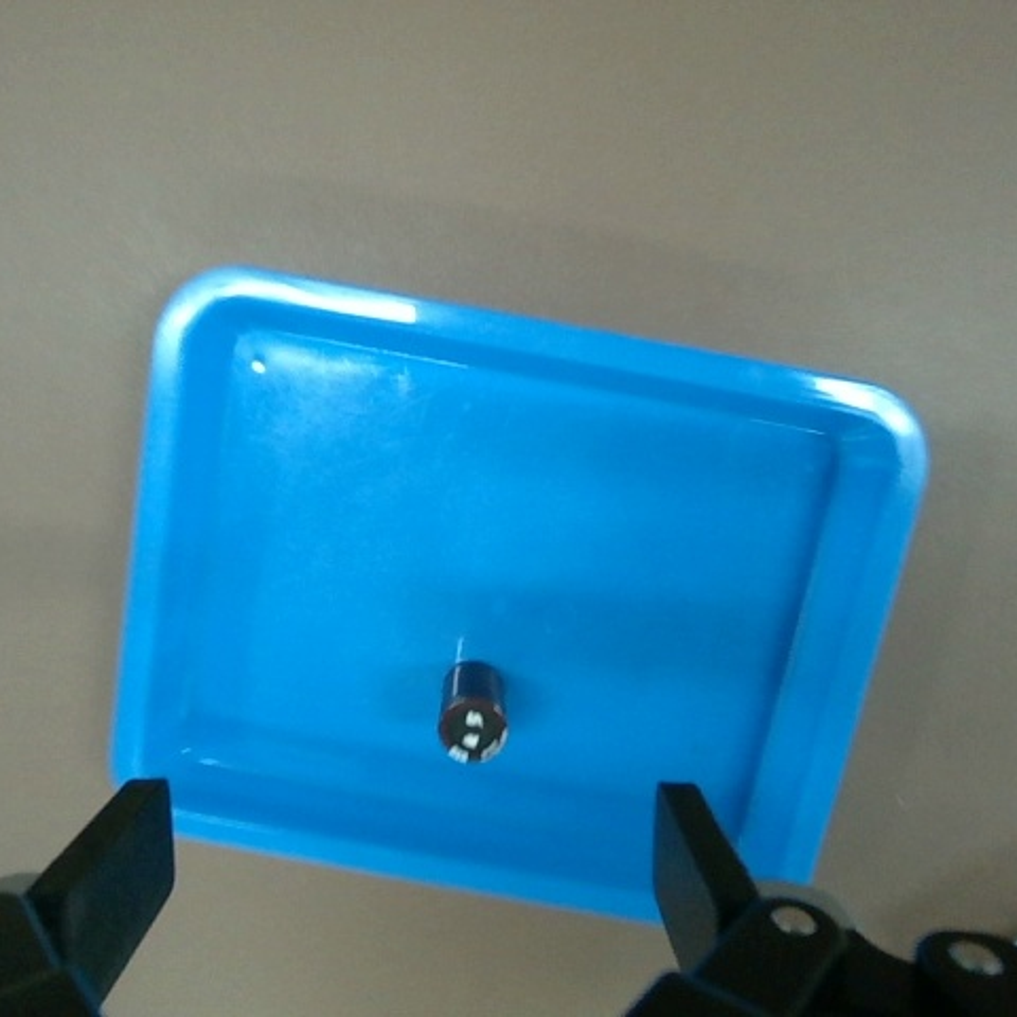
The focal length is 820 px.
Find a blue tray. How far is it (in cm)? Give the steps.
Position in the image: (395, 488)
Edge pixels: (137, 538), (869, 671)
Span in pixels = √((869 - 137)² + (671 - 538)²) = 744 px
True span ≈ 33.1 cm
Depth = focal length × true span / span in pixels = 820 × 33.1 / 744 = 36.5 cm
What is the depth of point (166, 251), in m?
0.365
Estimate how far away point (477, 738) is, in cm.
35.8
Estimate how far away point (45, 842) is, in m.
0.422
